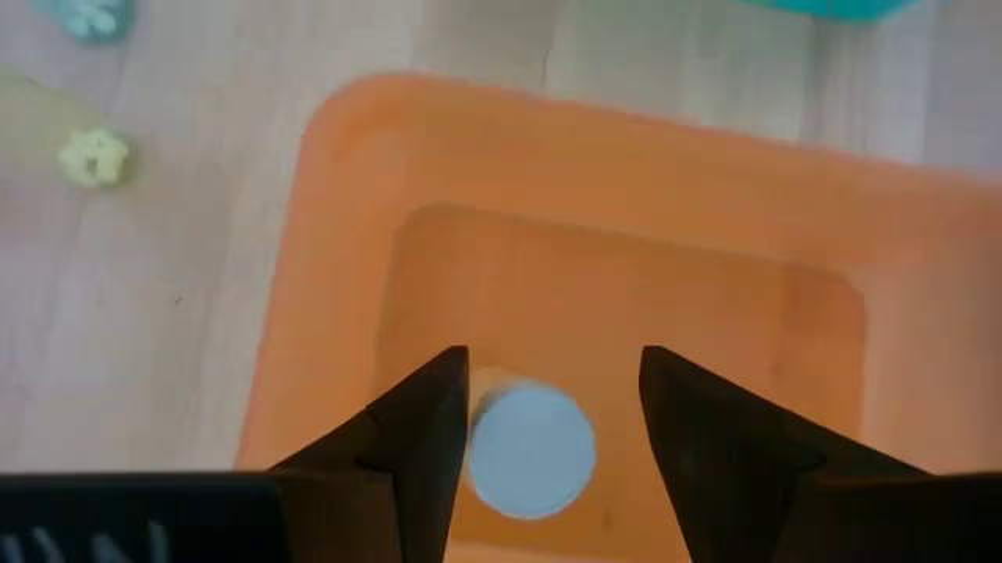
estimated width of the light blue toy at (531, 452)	0.024 metres
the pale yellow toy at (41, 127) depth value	0.168 metres
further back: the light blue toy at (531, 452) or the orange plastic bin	the orange plastic bin
